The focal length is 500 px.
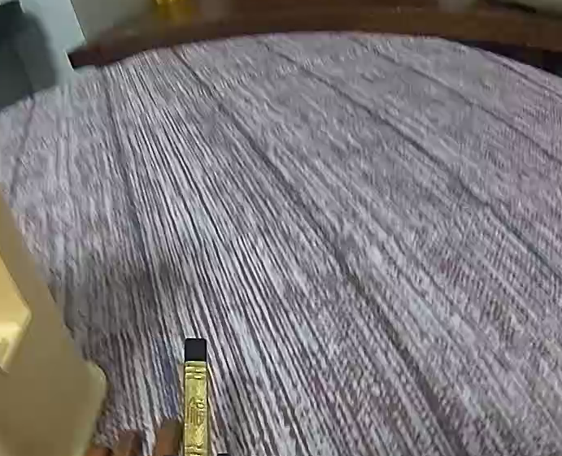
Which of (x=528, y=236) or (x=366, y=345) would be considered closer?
(x=366, y=345)

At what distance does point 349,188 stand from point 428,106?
0.118 metres

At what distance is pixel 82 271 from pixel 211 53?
338 millimetres

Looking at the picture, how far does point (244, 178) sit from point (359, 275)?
9.8 centimetres

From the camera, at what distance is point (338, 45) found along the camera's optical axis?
46.0cm

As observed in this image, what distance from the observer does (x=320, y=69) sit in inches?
16.13

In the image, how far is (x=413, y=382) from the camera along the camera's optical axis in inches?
6.22

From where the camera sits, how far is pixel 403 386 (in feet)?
0.515

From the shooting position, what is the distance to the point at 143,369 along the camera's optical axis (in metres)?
0.176

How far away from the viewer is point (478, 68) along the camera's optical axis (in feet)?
1.262

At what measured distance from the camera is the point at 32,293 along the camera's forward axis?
0.135 meters

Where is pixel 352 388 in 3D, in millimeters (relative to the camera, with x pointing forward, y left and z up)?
(159, -25, -52)

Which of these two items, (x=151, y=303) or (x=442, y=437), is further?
(x=151, y=303)

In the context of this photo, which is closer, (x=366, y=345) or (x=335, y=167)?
(x=366, y=345)

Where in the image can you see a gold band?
(196, 420)

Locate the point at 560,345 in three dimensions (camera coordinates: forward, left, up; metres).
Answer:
(0.161, -0.105, -0.036)

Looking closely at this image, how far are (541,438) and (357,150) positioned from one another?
0.191m

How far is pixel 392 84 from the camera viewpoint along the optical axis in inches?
14.43
